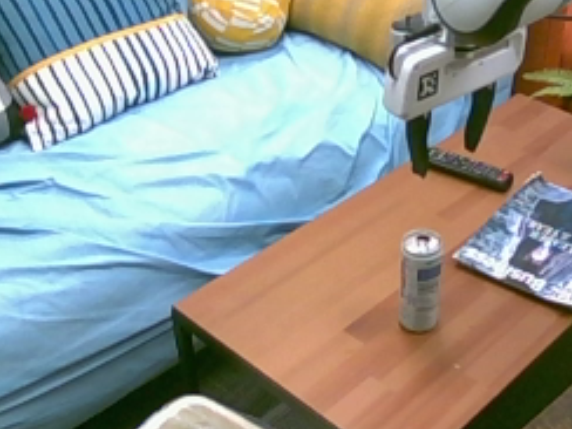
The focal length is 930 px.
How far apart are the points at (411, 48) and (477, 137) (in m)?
0.194
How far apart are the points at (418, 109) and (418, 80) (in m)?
0.035
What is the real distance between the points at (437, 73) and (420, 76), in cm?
2.9
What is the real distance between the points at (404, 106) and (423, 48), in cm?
6.5
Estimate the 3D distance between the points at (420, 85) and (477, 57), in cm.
9.1
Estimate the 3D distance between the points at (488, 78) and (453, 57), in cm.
7.5
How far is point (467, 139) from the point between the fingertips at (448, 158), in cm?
4.1
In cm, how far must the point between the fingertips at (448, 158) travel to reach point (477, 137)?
4.4
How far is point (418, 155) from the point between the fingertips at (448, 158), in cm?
5.7
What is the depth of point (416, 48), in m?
0.991
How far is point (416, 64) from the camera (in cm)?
98.2
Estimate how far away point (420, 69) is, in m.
0.990
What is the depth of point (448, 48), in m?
1.006
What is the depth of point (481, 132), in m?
1.134
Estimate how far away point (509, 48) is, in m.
1.082
